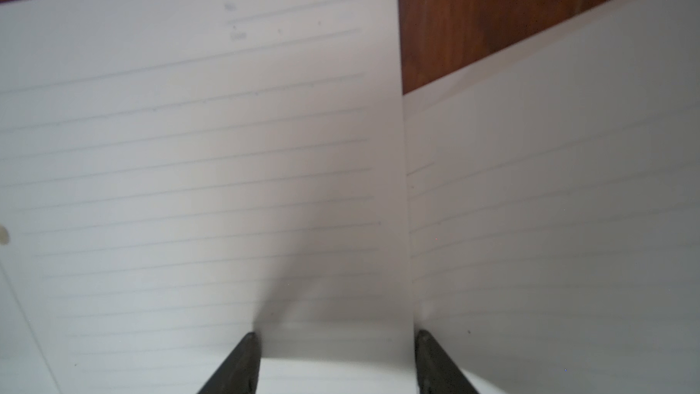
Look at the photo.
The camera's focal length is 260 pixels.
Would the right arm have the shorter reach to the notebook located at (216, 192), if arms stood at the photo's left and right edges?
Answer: no
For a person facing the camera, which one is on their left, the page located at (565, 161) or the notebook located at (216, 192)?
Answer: the page
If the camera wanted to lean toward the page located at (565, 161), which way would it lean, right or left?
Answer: right
